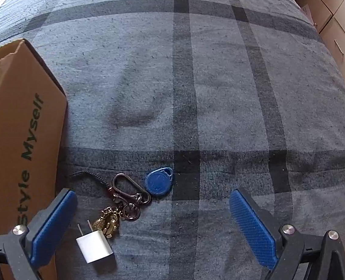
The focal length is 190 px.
I'd like the distance from the camera to the cardboard box at (21,155).
(A) 12.2 cm (B) 93.4 cm (C) 47.3 cm (D) 24.0 cm
A
Under 30 cm from the camera, pixel (252,180)?
(A) Yes (B) No
A
Camera-to-pixel (7,150) range?
(A) 54.3 cm (B) 10.3 cm (C) 31.2 cm (D) 18.0 cm
B
Estimate, in the real 3D scene, the distance from pixel (118,143) to the cardboard box at (21,155).
(A) 17.7 cm (B) 10.6 cm
B
